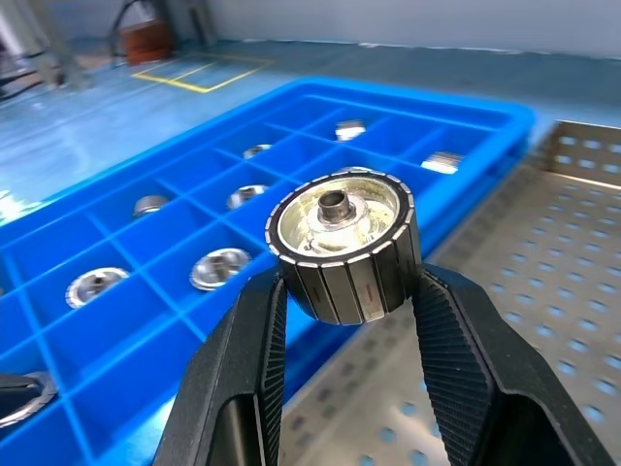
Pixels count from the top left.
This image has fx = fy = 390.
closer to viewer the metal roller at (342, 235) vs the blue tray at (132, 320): metal roller
